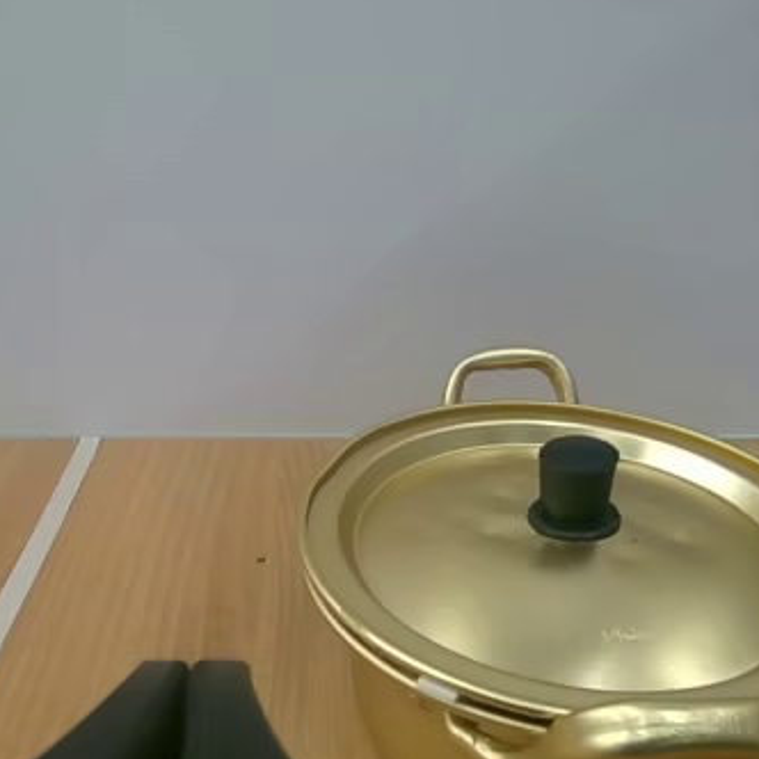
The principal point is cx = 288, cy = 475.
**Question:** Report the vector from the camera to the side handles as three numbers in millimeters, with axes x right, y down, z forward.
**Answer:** (84, 59, 202)

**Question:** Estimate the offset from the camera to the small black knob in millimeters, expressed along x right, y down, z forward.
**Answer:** (84, 3, 260)

